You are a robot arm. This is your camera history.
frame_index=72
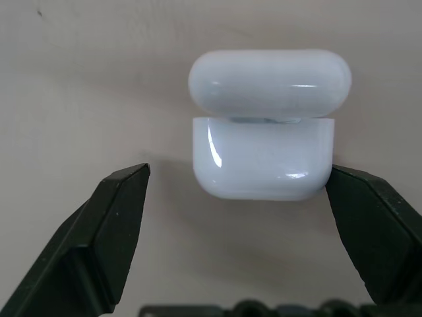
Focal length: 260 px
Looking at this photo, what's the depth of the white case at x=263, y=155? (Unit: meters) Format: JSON {"answer_m": 0.083}
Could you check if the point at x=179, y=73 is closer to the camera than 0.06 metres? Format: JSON {"answer": false}
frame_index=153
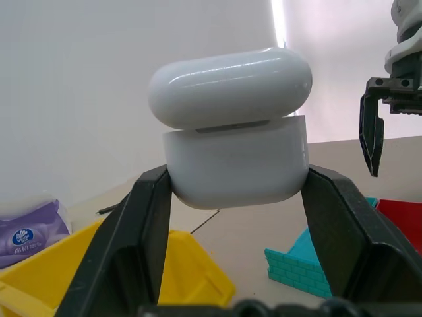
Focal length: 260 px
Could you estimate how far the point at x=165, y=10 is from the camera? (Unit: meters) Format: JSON {"answer_m": 0.869}
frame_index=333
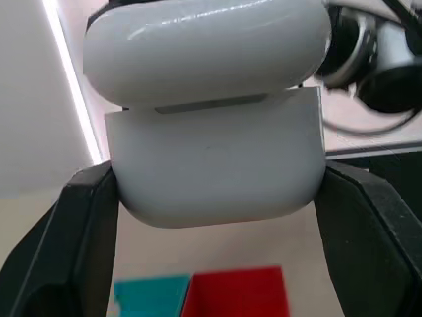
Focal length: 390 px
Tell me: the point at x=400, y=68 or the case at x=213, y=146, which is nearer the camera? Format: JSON {"answer": "case at x=213, y=146"}
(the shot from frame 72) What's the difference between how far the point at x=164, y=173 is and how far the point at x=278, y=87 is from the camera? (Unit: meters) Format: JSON {"answer_m": 0.032}
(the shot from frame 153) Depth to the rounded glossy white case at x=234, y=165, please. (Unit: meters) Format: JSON {"answer_m": 0.086}
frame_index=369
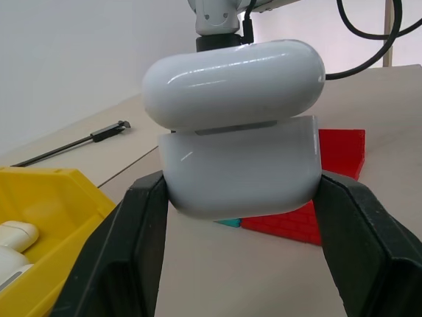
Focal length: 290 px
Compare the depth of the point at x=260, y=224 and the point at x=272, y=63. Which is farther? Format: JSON {"answer": "point at x=260, y=224"}
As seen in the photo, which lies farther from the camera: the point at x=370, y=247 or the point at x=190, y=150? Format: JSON {"answer": "point at x=190, y=150"}
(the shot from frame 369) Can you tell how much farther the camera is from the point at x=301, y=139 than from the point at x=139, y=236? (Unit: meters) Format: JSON {"answer_m": 0.023}
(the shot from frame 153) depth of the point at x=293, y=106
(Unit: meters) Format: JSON {"answer_m": 0.077}
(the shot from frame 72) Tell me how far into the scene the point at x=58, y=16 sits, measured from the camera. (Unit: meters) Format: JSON {"answer_m": 0.105}
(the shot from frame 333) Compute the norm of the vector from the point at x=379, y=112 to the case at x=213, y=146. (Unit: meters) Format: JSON {"answer_m": 0.314}
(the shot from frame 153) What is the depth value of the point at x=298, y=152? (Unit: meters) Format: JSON {"answer_m": 0.086}
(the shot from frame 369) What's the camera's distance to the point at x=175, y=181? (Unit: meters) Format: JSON {"answer_m": 0.091}
